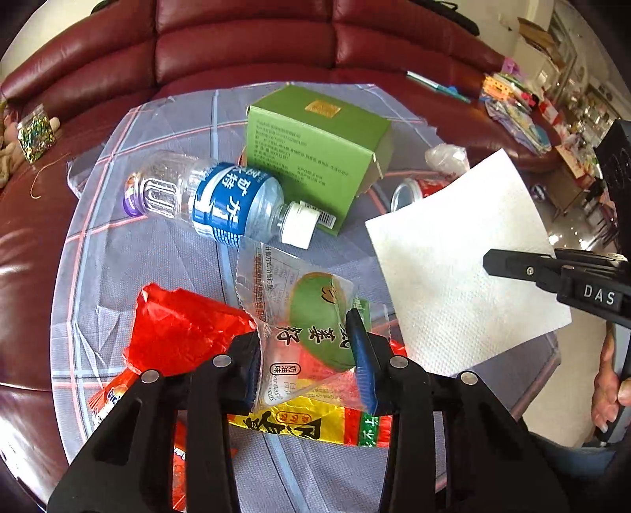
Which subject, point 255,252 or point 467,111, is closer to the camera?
point 255,252

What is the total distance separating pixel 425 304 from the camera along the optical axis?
15.6 cm

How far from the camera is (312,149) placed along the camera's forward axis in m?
0.155

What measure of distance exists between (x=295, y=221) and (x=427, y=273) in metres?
0.103

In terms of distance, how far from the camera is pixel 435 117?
0.602 meters

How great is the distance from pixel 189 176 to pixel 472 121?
1.012m

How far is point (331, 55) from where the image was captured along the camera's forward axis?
74.6cm

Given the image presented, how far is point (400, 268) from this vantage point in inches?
6.77

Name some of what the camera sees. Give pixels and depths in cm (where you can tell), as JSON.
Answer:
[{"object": "checked cloth", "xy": [157, 268], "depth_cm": 18.5}, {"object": "green box", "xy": [311, 150], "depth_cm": 15.6}, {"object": "clear snack wrapper", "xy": [299, 315]}, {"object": "water bottle", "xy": [205, 197]}]

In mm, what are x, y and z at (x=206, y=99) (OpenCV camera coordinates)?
(-193, -300, 362)

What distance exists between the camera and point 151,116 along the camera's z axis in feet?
1.066

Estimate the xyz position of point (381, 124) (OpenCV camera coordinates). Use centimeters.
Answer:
(5.6, -10.1, 16.0)

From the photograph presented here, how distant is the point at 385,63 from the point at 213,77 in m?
0.755

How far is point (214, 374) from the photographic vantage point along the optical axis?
68mm

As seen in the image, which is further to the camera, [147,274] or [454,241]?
[147,274]

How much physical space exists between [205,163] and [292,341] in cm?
14.9

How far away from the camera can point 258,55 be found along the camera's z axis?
0.655 metres

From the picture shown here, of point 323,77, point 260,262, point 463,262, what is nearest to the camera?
point 260,262
